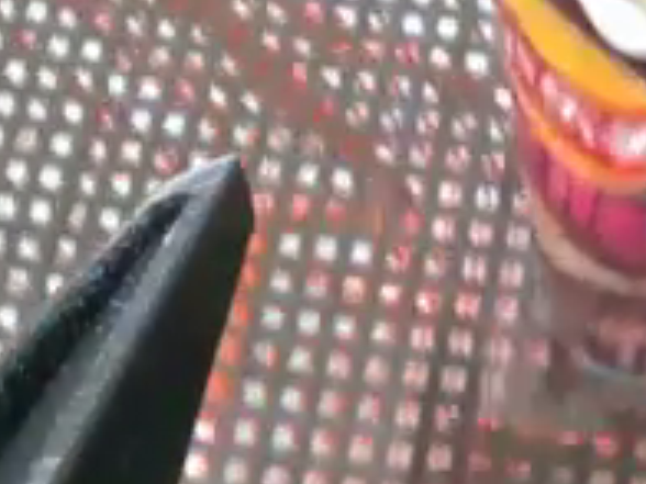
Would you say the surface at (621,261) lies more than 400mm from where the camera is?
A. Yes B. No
B
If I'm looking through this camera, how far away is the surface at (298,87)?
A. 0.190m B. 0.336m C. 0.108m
B
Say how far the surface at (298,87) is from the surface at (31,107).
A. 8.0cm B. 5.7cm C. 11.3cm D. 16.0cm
A
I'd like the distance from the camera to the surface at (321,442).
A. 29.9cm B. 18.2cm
A
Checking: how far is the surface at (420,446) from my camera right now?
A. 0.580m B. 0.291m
B
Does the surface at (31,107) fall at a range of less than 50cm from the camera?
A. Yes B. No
A
